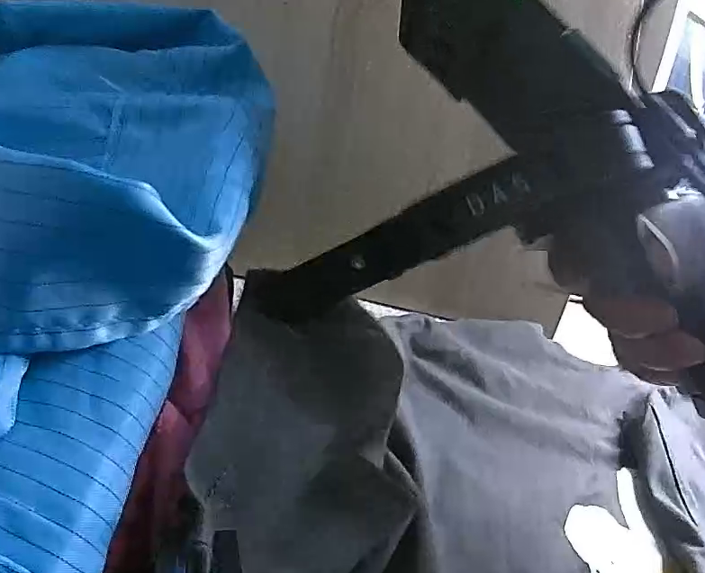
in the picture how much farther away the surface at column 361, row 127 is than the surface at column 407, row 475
Approx. 17.5cm.
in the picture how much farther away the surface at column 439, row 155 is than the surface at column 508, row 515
Approx. 17.9cm.
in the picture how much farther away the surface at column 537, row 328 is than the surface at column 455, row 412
Approx. 10.3cm.
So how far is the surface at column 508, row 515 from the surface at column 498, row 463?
Approx. 3.4cm.
